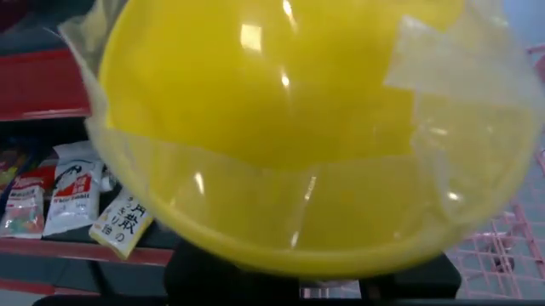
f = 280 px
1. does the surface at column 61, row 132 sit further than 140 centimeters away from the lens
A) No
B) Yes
A
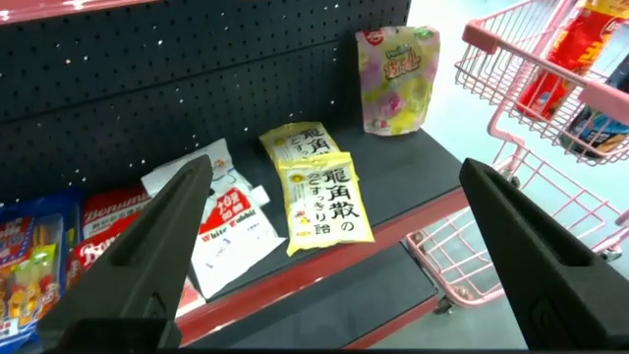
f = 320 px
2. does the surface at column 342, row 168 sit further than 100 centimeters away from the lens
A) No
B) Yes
A
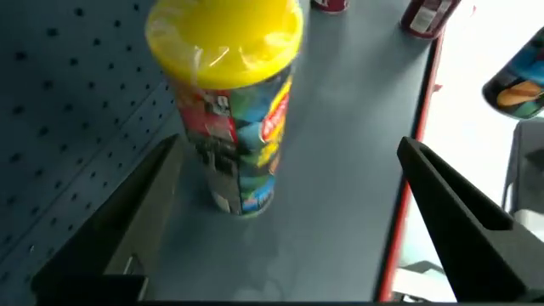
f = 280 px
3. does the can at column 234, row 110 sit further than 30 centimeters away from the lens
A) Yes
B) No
B
